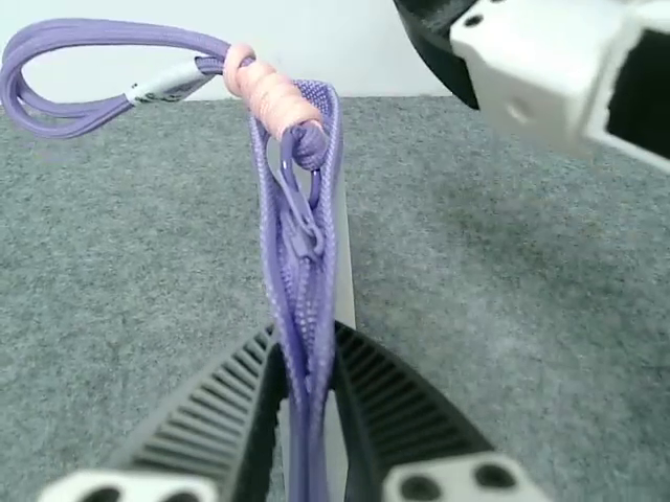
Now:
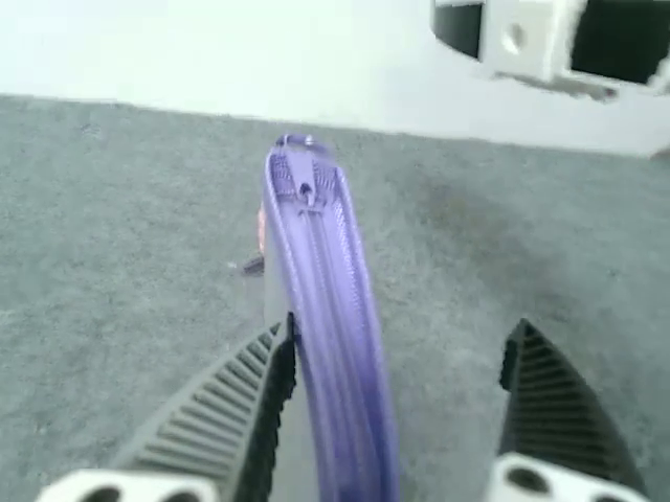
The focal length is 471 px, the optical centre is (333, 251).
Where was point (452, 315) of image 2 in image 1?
[491, 299]
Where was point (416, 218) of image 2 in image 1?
[443, 191]
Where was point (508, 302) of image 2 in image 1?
[553, 278]
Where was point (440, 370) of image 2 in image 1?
[481, 364]
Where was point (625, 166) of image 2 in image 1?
out of view
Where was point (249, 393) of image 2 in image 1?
on the gripper
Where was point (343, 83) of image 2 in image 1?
[351, 48]
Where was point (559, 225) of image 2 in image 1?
[606, 181]
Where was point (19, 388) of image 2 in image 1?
[39, 426]
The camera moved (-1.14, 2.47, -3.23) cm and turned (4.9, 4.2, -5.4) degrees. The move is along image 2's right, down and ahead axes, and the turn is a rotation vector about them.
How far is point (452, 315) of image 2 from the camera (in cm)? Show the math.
Same point in image 1: (491, 299)
Lens distortion: small
Corrected for the turn = (491, 299) rotated by (-4.9, -4.2, 5.4) degrees = (448, 352)
Parallax in y = 352 - 315 = 37 px
Pixels from centre = 352 - 251 = 101 px
Depth = (focal length × move down - pixels from centre × move ahead) / parallax = (471 × 2.47 - 101 × (-3.23)) / 37 = (1163.37 - (-326.23)) / 37 = 1489.6 / 37 = 40.3 cm
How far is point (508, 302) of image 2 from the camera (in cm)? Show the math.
Same point in image 1: (553, 278)
Lens distortion: small
Corrected for the turn = (553, 278) rotated by (-4.9, -4.2, 5.4) degrees = (509, 336)
Parallax in y = 336 - 302 = 34 px
Pixels from centre = 336 - 251 = 85 px
Depth = (focal length × move down - pixels from centre × move ahead) / parallax = (471 × 2.47 - 85 × (-3.23)) / 34 = (1163.37 - (-274.55)) / 34 = 1437.92 / 34 = 42.3 cm
